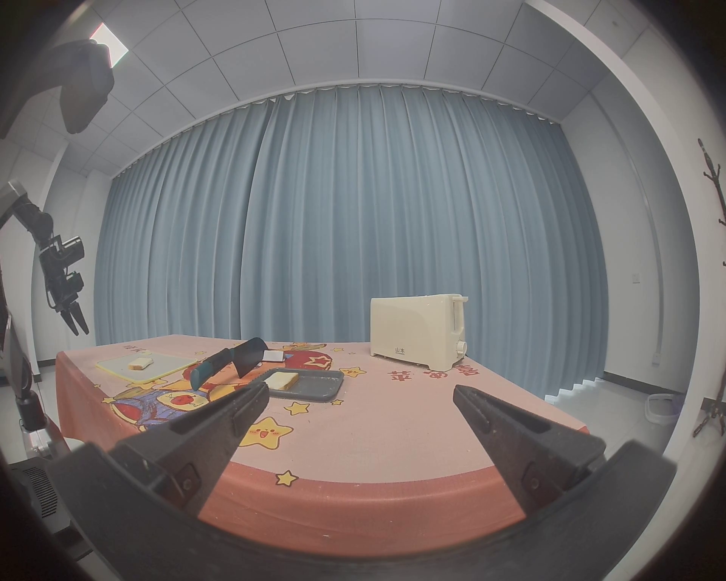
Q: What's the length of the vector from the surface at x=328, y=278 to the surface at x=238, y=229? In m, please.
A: Approximately 0.77 metres
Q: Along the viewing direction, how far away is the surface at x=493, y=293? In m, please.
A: Approximately 1.19 metres
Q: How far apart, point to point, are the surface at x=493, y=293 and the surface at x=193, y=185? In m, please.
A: Approximately 2.60 metres
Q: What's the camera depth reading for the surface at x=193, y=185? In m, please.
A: Approximately 1.30 metres
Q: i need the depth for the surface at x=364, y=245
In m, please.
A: Approximately 1.22 metres
